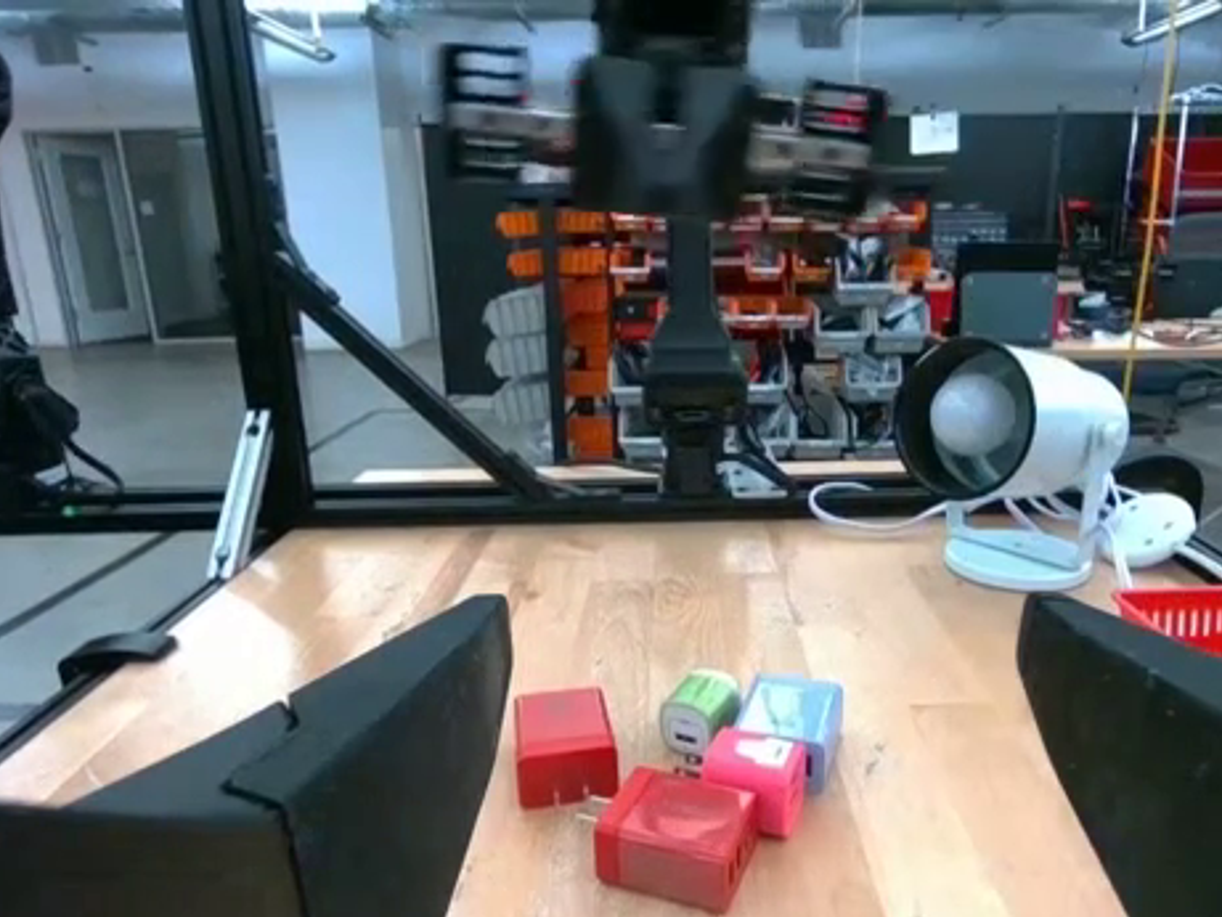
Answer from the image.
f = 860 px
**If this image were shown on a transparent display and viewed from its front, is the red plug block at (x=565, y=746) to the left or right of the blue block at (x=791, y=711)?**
Left.

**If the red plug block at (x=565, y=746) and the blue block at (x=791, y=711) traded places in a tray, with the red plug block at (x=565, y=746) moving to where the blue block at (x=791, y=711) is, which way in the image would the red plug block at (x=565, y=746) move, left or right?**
Right.

